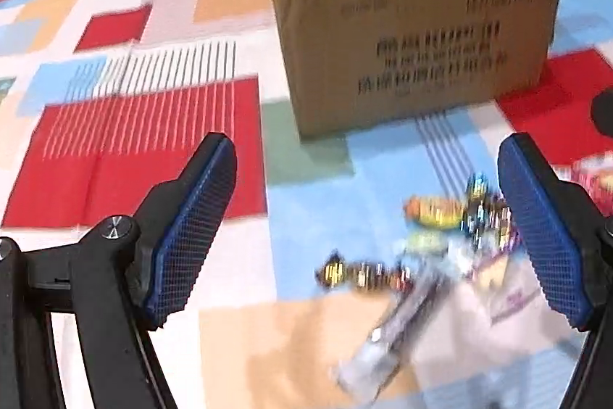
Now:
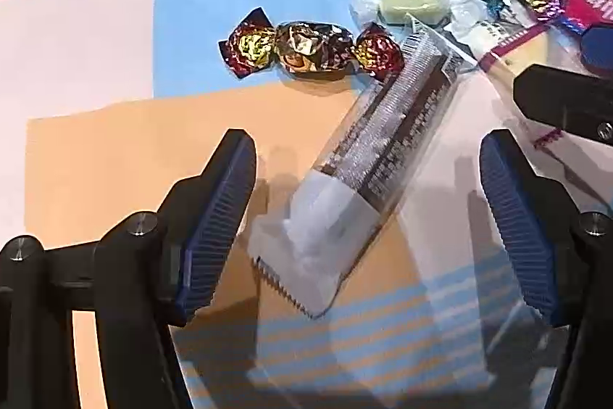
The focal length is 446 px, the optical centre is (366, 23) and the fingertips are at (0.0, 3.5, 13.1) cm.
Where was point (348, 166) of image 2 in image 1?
[383, 336]
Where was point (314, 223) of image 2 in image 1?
[364, 364]
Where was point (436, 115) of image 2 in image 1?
[433, 312]
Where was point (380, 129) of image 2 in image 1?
[402, 317]
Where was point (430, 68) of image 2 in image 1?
[430, 286]
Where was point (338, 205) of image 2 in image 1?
[378, 355]
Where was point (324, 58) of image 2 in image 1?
[373, 283]
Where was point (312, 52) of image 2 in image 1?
[366, 280]
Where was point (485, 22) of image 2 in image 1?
[468, 251]
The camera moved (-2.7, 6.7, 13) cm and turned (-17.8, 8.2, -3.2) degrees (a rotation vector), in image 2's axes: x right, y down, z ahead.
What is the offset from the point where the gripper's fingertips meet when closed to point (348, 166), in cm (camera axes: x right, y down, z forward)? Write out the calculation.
In image 1: (383, 336)
Lens distortion: large, but it has little effect on this depth
Without the rotation = (383, 336) rotated by (17.8, -8.2, 3.2) degrees = (309, 162)
Parallax in x = 309 - 348 = -39 px
Pixels from centre = 309 - 366 = -57 px
Depth = (focal length × move right - pixels from centre × move ahead) / parallax = (446 × (-2.7) - (-57) × 13) / (-39) = (-1204.2 - (-741)) / (-39) = -463.2 / (-39) = 11.9 cm
Right of the camera = (x - centre x) × depth / focal length = (348 - 366) × 11.9 / 446 = -0.5 cm
Down from the camera = (y - centre y) × depth / focal length = (166 - 23) × 11.9 / 446 = 3.8 cm
From the fingertips = (right, down, depth) - fingertips = (-0.5, 3.8, 11.9) - (0.0, 3.5, 13.1) = (-0.5, 0.3, -1.2) cm
Between the fingers? yes
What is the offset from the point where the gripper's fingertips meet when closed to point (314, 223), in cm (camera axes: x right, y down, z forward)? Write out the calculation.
In image 1: (364, 364)
Lens distortion: too large to triangulate
Estimated depth ≈ 11.1 cm
Right of the camera ≈ -1.4 cm
Down from the camera ≈ 5.4 cm
From the fingertips = (right, down, depth) - fingertips = (-1.4, 5.4, 11.1) - (0.0, 3.5, 13.1) = (-1.4, 1.9, -2.0) cm
Between the fingers? maybe
